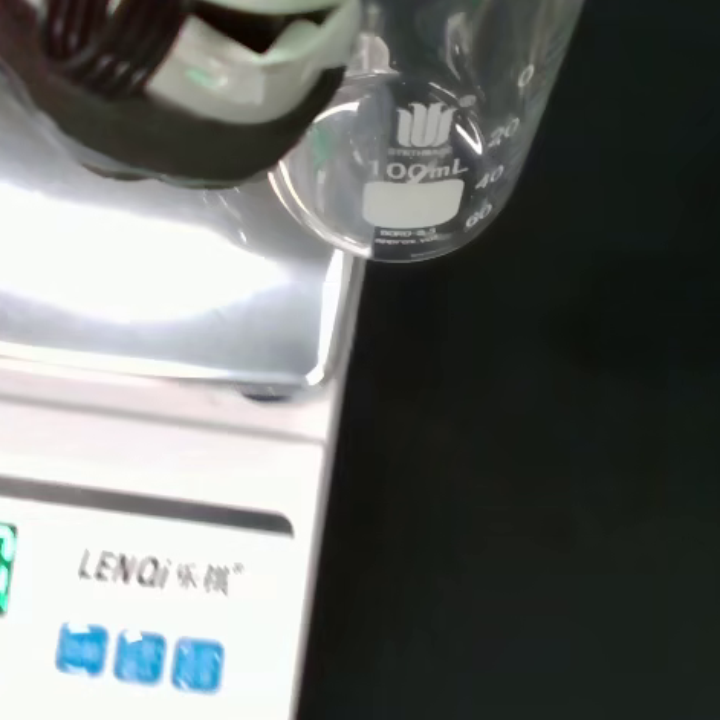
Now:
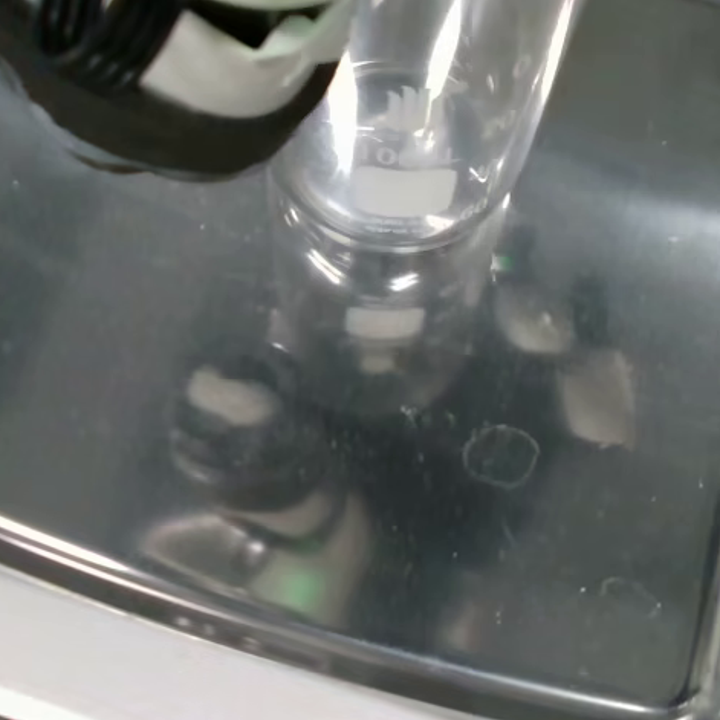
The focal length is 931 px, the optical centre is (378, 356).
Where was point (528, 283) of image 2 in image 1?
[222, 193]
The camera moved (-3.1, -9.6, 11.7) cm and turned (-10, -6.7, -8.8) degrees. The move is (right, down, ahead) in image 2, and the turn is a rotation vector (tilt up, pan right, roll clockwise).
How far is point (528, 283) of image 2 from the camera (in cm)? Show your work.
Match in image 1: (222, 193)
Lens distortion: small
Without the rotation = (222, 193) rotated by (10, 6.7, 8.8) degrees = (368, 7)
Shift in y = 7 - 283 = -276 px
Pixels from centre = 7 - 356 = -349 px
Depth = (focal length * move down - pixels from centre * move ahead) / shift = (931 * (-9.6) - (-349) * 11.7) / (-276) = (-8937.6 - (-4083.3)) / (-276) = -4854.3 / (-276) = 17.6 cm
